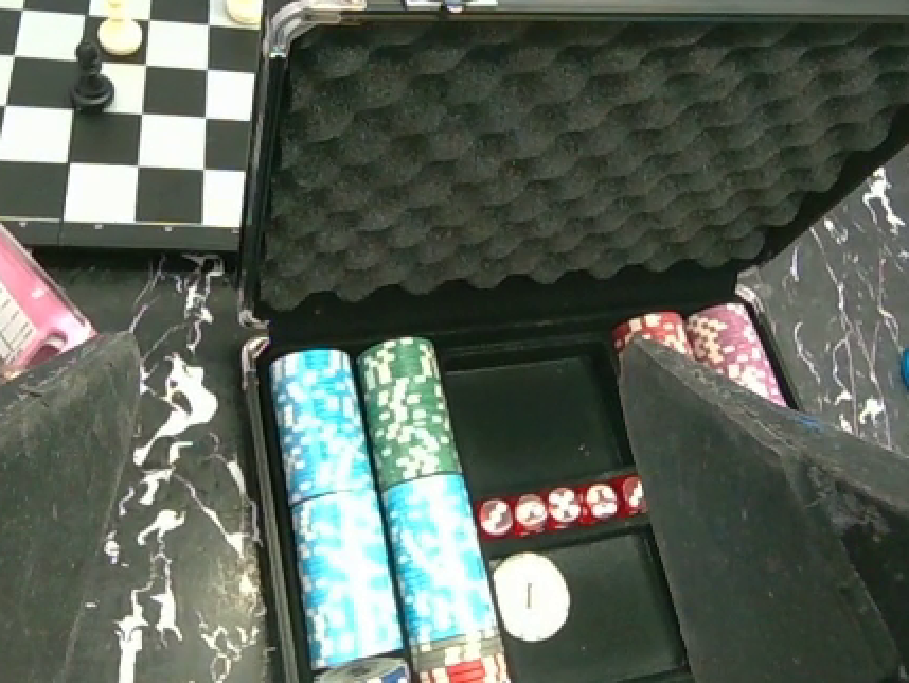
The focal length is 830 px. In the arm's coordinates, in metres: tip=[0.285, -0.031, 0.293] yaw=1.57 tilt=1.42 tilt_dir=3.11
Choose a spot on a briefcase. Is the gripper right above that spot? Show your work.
Briefcase: pixel (511, 160)
Where the gripper would land: (253, 600)
Gap right in the image ≈ 0.080 m
Gap up in the image ≈ 0.149 m
Image right, in the arm's axes = (cos(yaw), sin(yaw)) = (cos(1.57), sin(1.57)) = (0.001, 1.000)
Image up, in the arm's axes = (-sin(yaw), cos(yaw)) = (-1.000, 0.001)
Move = gap right × image right + gap up × image up = 0.080 × (0.001, 1.000) + 0.149 × (-1.000, 0.001) = (-0.149, 0.080) m
Goal = tip + move = (0.285, -0.031) + (-0.149, 0.080) = (0.136, 0.049) m
Distance to move = √((-0.149)² + 0.080²) = 0.169 m
Lined up (within 0.02 m)? 0.169 ≥ 0.02, so no
